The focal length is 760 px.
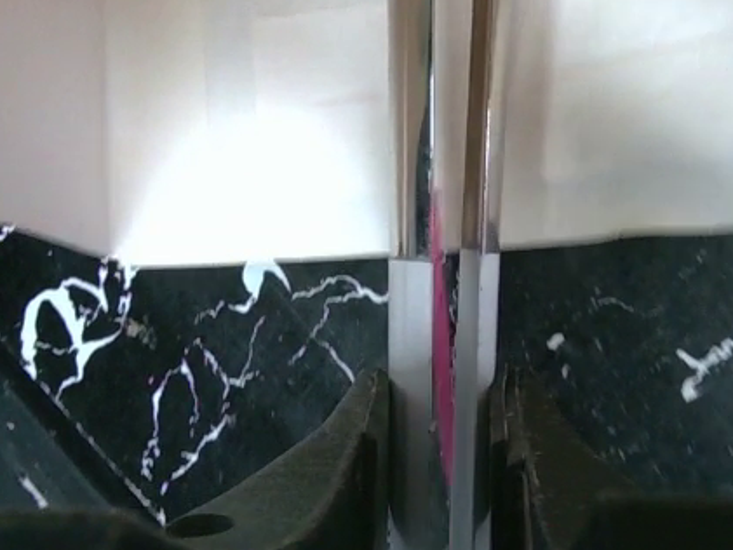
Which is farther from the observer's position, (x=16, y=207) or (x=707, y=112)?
(x=16, y=207)

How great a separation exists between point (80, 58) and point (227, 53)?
0.040 m

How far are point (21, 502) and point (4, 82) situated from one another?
12.4 centimetres

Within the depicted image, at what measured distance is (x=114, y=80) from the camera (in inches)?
7.78

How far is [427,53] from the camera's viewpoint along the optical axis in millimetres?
156

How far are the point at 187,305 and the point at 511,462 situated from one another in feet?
0.423

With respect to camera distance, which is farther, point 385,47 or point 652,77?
point 385,47

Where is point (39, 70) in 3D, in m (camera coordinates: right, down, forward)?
(-0.077, -0.049, 0.198)

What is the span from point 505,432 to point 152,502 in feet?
0.464

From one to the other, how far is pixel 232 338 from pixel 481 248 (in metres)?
0.075

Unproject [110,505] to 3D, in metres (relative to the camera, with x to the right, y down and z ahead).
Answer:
(-0.071, 0.065, 0.225)

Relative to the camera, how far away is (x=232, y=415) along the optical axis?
0.199m

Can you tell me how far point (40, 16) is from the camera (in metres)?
0.196

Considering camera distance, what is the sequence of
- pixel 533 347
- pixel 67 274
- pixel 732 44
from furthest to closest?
pixel 67 274
pixel 533 347
pixel 732 44

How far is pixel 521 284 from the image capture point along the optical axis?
0.160 metres

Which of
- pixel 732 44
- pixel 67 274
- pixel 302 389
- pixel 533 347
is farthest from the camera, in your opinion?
pixel 67 274

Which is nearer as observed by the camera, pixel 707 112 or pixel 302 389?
pixel 707 112

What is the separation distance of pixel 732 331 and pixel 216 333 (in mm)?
124

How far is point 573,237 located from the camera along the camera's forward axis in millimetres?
154

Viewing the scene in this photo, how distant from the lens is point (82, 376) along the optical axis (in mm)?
222

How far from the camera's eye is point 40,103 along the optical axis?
0.199 m

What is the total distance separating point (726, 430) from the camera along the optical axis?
14.2 centimetres

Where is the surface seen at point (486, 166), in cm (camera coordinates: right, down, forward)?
(2.5, -2.2, 15.5)
